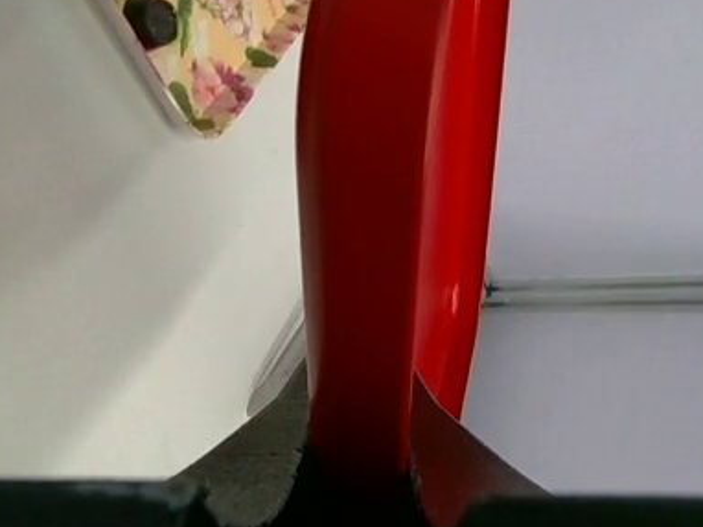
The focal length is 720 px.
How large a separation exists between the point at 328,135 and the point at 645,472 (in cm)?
72.1

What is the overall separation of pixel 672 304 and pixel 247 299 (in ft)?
1.891

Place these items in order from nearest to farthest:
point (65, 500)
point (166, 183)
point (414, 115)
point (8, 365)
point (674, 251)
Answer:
point (65, 500)
point (414, 115)
point (8, 365)
point (166, 183)
point (674, 251)

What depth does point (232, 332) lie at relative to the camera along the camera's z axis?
0.436 meters

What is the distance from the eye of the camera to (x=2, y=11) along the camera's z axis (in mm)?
309

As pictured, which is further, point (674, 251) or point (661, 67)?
point (674, 251)

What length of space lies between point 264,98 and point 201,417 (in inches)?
8.12

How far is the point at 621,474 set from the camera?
702mm

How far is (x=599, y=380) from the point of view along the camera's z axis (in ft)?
2.598

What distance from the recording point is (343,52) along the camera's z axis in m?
0.066

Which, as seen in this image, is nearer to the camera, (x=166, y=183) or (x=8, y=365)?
(x=8, y=365)

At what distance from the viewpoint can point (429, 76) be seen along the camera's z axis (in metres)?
0.065

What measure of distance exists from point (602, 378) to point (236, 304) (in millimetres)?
506

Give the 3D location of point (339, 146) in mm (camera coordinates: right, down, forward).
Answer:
(-1, -11, 68)

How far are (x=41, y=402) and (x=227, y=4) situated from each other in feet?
0.841

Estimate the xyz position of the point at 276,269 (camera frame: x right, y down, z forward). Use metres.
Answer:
(-0.049, 0.004, 0.477)

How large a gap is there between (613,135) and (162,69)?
49.5cm

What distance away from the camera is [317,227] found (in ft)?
0.239

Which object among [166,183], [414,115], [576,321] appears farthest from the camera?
[576,321]

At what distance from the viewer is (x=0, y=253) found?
304mm

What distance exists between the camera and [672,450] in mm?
699

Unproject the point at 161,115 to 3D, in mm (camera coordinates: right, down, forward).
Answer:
(-102, -80, 391)

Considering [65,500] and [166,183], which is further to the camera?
[166,183]
